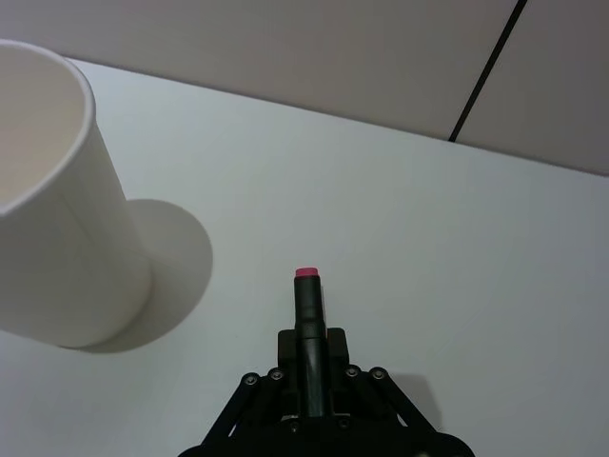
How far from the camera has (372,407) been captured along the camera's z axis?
0.134 m

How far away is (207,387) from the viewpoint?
0.647 feet

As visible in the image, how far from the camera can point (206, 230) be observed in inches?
9.52

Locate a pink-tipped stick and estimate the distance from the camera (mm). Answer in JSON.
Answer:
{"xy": [306, 308], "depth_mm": 175}

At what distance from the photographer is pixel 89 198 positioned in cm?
12.4

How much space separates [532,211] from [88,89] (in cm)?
27.7

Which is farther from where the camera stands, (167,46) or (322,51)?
(167,46)

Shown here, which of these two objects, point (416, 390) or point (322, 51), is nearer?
point (416, 390)

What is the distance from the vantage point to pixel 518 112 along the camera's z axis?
0.248m

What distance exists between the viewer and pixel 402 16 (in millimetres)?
217

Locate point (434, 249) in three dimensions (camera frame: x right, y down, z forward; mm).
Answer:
(86, 14, 243)

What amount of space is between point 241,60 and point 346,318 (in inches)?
7.70

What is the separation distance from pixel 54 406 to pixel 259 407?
12.1cm

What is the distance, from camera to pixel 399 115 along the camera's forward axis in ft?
0.904

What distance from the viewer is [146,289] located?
21.1cm

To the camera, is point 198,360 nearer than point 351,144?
Yes

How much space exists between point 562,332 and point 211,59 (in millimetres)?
299

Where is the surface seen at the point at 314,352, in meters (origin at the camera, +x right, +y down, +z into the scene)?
(0.005, 0.053, 0.161)
